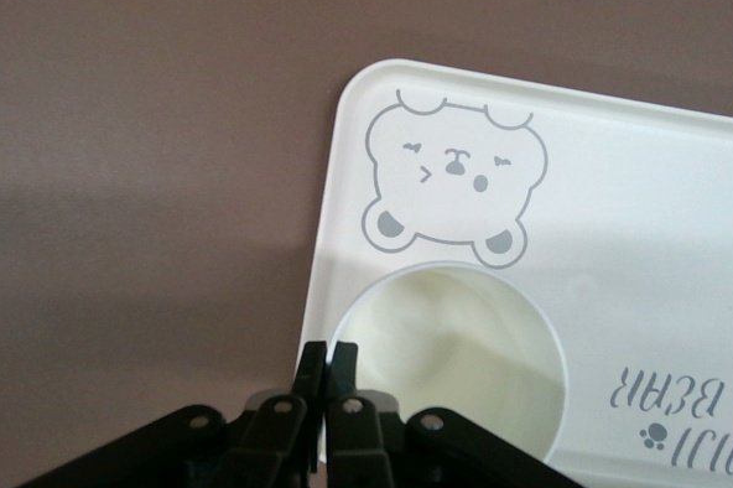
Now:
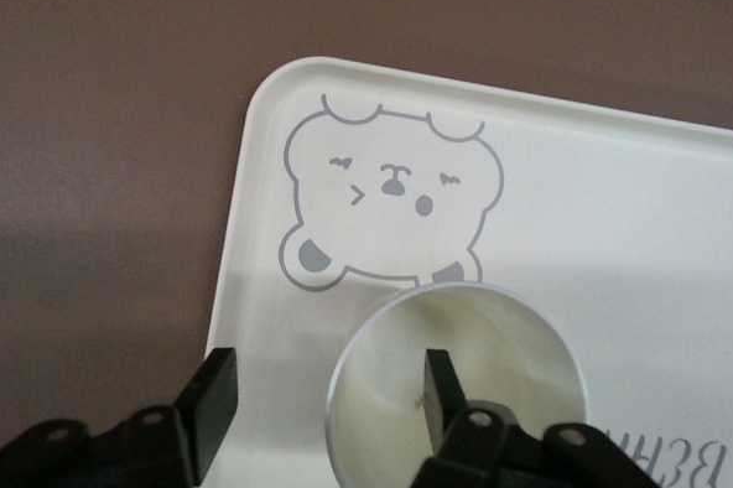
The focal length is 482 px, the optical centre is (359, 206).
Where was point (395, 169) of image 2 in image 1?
[457, 152]
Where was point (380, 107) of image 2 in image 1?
[445, 100]
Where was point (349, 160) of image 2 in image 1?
[419, 145]
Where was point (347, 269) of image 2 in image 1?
[416, 235]
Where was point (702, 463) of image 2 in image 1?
[703, 396]
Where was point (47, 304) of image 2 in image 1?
[178, 261]
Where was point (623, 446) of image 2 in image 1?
[638, 381]
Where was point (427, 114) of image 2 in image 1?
[485, 106]
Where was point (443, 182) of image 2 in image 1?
[497, 164]
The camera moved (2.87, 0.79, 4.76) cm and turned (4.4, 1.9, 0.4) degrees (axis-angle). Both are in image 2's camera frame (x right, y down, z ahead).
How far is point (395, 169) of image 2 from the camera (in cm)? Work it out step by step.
Same point in image 1: (457, 152)
Lens distortion: small
With the camera's turn undone = (457, 152) rotated by (-4.4, -1.9, -0.4) degrees = (440, 189)
Parallax in x = 440 − 395 = 45 px
Pixels from centre = 440 − 359 = 81 px
Depth = (focal length × move right − pixels from centre × move ahead) ÷ parallax = (482 × 2.87 − 81 × 4.76) ÷ 45 = (1383.34 − 385.56) ÷ 45 = 997.78 ÷ 45 = 22.2 cm
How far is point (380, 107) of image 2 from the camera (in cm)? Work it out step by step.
Same point in image 1: (445, 100)
Lens distortion: small
With the camera's turn undone = (445, 100) rotated by (-4.4, -1.9, -0.4) degrees = (427, 138)
Parallax in x = 427 − 380 = 47 px
Pixels from centre = 427 − 359 = 68 px
Depth = (focal length × move right − pixels from centre × move ahead) ÷ parallax = (482 × 2.87 − 68 × 4.76) ÷ 47 = (1383.34 − 323.68) ÷ 47 = 1059.66 ÷ 47 = 22.5 cm
